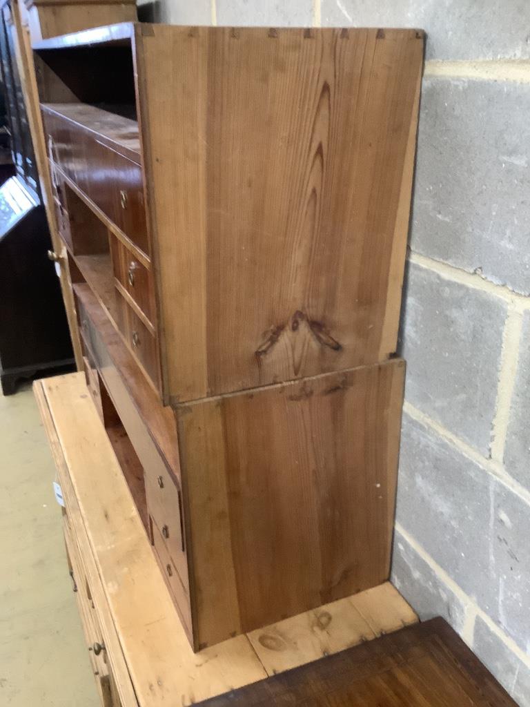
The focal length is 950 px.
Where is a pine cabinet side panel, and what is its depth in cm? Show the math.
Location: (177, 194)
Opposite edges: (169, 27), (185, 398)
Span in the image = √((185 - 169)² + (398 - 27)²) = 371 px
Real span ≈ 41.0 cm
Distance = focal length · real span / span in the image = 950 · 41.0 / 371 = 105.0 cm
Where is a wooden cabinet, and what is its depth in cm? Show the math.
Location: (241, 295)
Opposite edges: (212, 27), (275, 617)
Span in the image = √((275 - 212)² + (617 - 27)²) = 593 px
Real span ≈ 74.2 cm
Distance = focal length · real span / span in the image = 950 · 74.2 / 593 = 118.9 cm
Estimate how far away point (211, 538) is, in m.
1.250
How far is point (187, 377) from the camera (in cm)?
115.6
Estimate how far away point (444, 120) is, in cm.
110.6
